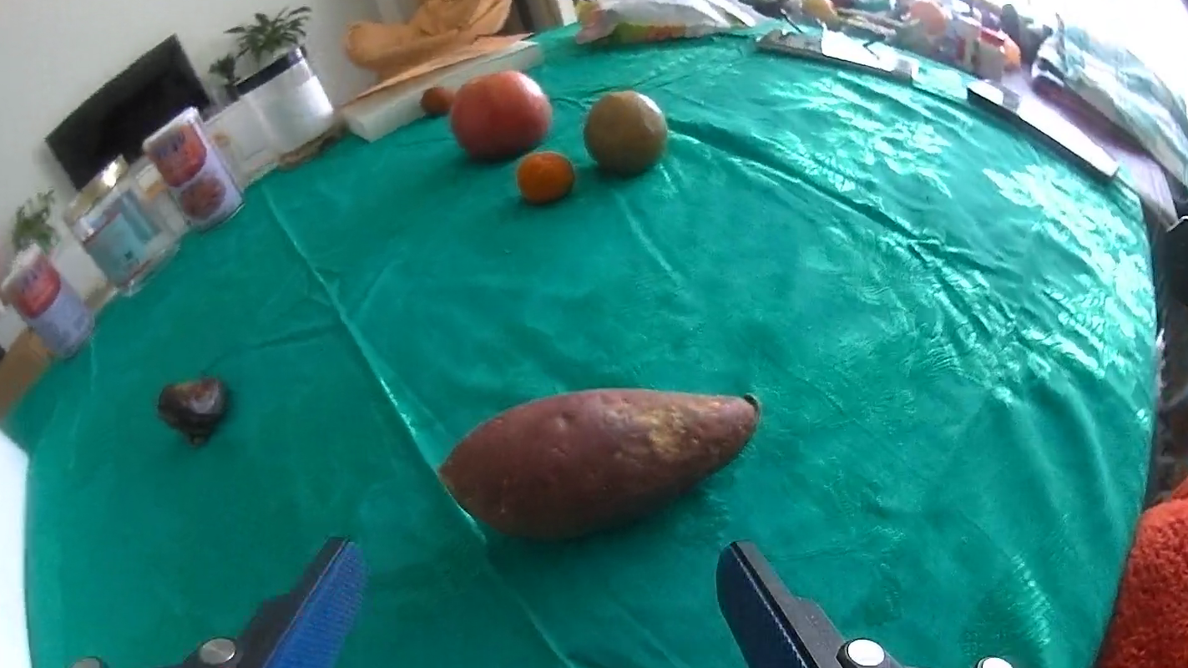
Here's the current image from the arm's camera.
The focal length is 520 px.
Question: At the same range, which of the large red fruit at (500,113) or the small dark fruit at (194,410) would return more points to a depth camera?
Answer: The large red fruit.

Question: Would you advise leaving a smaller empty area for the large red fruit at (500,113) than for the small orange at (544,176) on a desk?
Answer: No.

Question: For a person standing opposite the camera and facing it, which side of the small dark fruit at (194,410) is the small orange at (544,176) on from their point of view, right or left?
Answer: Left.

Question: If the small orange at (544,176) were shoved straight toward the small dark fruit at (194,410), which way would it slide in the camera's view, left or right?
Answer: Left.

